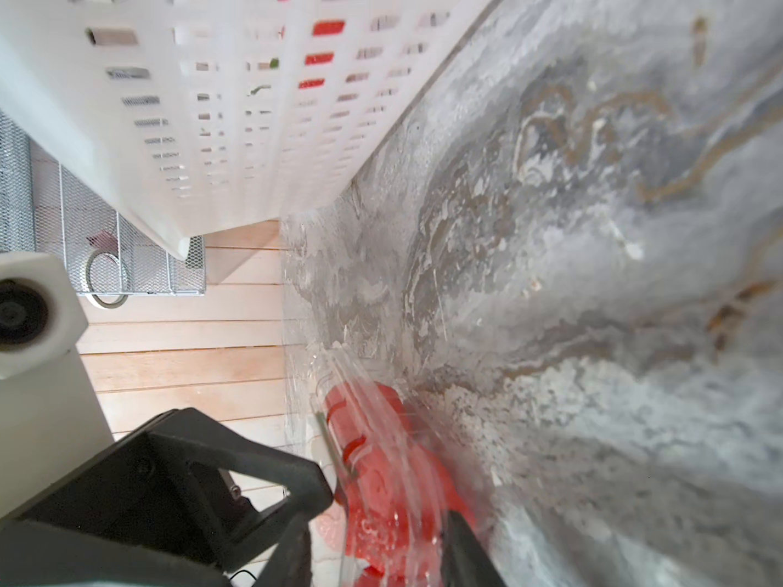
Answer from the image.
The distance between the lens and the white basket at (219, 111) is 4.3 inches.
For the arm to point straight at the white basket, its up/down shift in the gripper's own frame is 3.6 inches up.
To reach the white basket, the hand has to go left.
